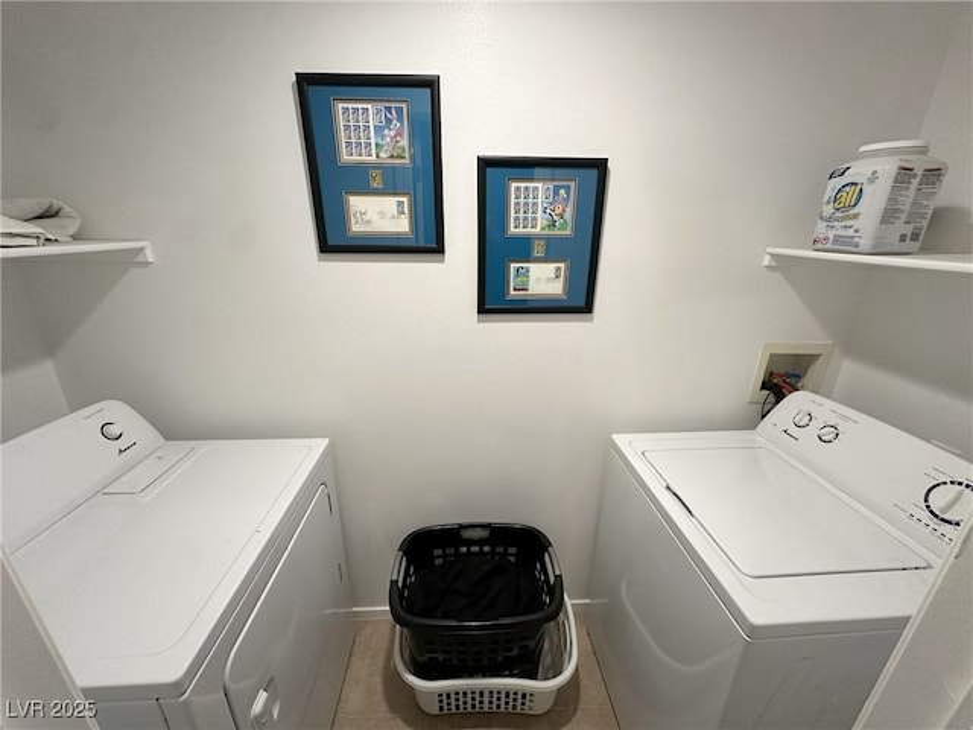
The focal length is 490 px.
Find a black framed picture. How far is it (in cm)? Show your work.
Position in the image: (373, 161)
Opposite edges: (356, 75), (393, 251)
Size in the image = sqrt((393 - 356)**2 + (251 - 75)**2) = 180 px
Physical size ~ 42.6 cm
Depth = focal length * physical size / size in the image = 490 * 42.6 / 180 = 116.0 cm
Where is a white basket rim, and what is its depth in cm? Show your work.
Position in the image: (494, 680)
Opposite edges: (402, 677), (576, 659)
Size in the image = sqrt((576 - 402)**2 + (677 - 659)**2) = 175 px
Physical size ~ 46.3 cm
Depth = focal length * physical size / size in the image = 490 * 46.3 / 175 = 129.6 cm
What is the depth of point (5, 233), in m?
0.956
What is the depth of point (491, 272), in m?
1.267
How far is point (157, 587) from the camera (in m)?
0.868
